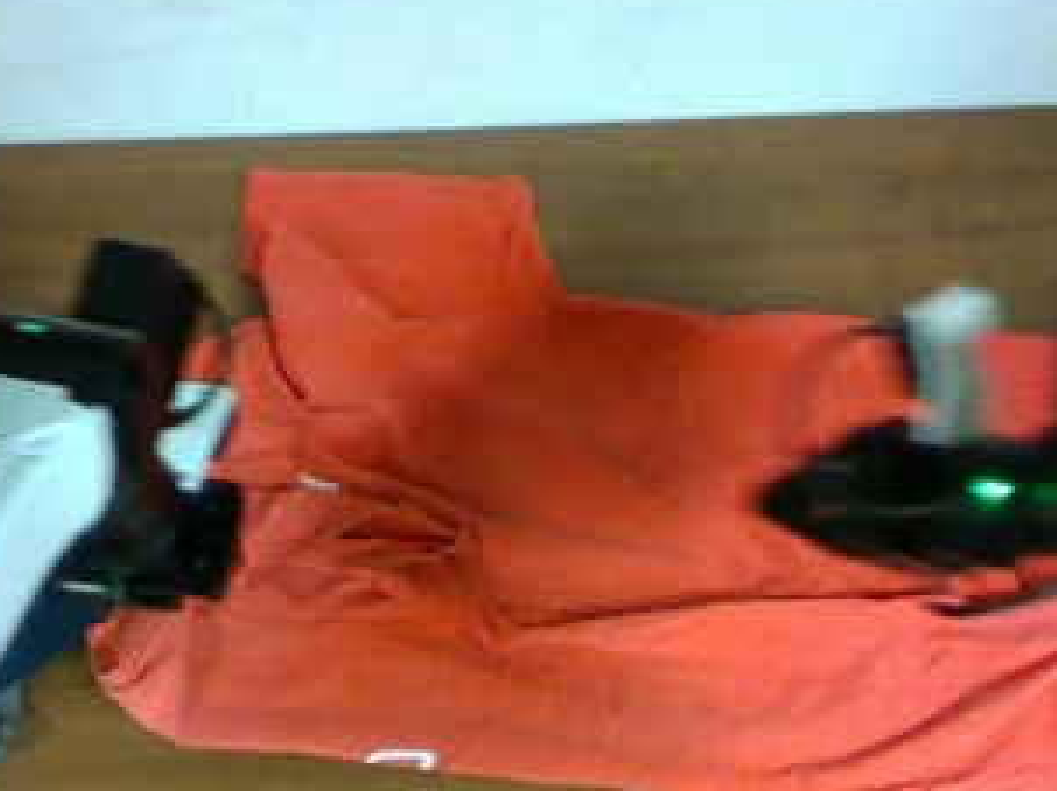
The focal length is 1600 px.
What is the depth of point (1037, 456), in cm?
72.8
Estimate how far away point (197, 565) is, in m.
0.806
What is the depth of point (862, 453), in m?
0.778
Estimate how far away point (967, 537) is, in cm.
74.9
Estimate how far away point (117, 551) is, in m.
0.769
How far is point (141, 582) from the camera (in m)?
0.805
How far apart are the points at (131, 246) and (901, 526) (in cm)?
38.0
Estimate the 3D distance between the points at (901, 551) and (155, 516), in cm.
35.2
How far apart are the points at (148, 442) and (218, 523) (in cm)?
13.9
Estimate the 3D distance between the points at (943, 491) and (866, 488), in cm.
3.8
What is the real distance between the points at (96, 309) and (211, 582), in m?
0.154
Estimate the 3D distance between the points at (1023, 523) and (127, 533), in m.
0.414
